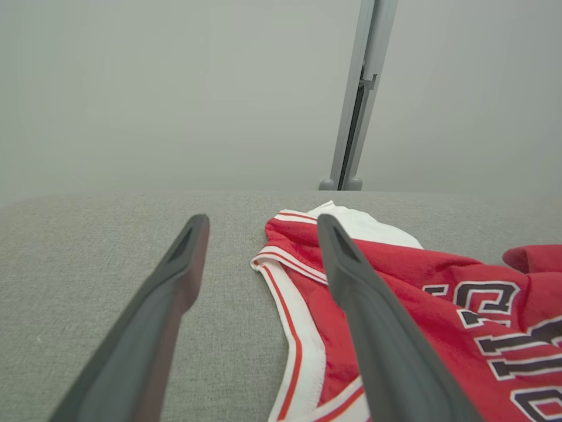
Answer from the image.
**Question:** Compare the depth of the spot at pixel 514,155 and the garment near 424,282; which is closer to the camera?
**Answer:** The garment near 424,282 is in front.

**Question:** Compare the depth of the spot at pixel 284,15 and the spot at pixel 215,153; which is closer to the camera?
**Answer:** The spot at pixel 284,15 is in front.

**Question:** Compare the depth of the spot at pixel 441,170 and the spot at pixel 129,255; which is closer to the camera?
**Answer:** The spot at pixel 129,255 is in front.

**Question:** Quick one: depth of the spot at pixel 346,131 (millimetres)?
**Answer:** The depth is 715 millimeters.

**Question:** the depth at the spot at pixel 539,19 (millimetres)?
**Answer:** Around 631 millimeters.

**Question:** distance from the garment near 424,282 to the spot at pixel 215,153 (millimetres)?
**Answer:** 572 millimeters or so.

